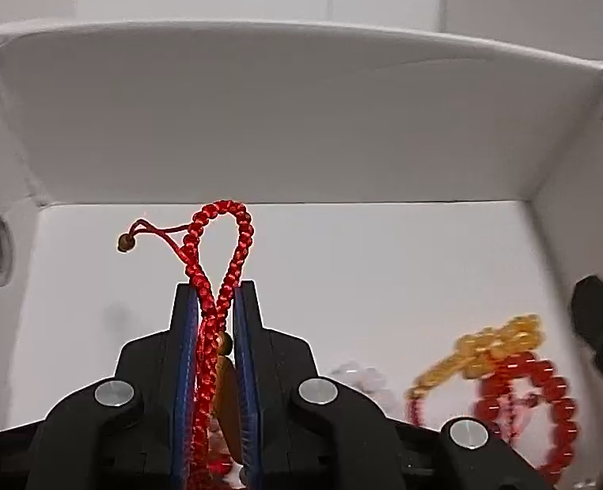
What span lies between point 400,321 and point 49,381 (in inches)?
7.09

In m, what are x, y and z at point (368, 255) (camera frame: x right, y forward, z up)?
(0.038, 0.276, -0.006)

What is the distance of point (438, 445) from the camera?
70mm

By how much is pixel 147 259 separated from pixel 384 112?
0.473ft

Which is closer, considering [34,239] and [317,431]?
[317,431]

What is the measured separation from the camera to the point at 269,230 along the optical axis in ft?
0.896

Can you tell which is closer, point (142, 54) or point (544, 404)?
point (142, 54)

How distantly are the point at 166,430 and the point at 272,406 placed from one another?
0.057 feet

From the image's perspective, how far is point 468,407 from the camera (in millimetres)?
235

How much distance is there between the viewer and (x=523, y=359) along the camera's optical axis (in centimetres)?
24.6

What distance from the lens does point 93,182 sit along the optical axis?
244mm

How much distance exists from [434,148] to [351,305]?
9.7cm

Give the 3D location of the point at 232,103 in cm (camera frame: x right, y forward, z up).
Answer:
(-3.1, 21.5, 6.5)

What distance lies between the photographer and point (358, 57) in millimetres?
204

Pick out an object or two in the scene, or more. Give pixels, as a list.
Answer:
- braided bracelet (221,252)

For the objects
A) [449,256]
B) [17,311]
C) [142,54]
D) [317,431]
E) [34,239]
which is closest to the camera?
[317,431]

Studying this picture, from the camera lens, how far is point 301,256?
0.268 meters

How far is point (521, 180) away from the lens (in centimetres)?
30.0
